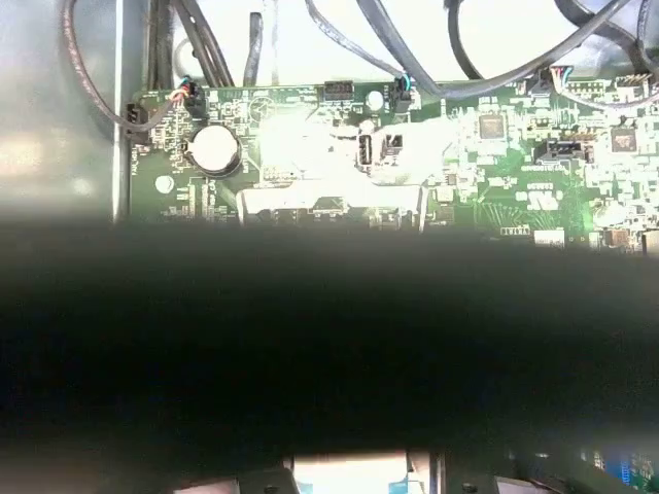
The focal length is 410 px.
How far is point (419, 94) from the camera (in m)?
0.183
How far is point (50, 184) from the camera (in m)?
0.134
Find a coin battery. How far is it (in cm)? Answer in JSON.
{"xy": [214, 149], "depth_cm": 17.7}
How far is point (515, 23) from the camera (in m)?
0.197
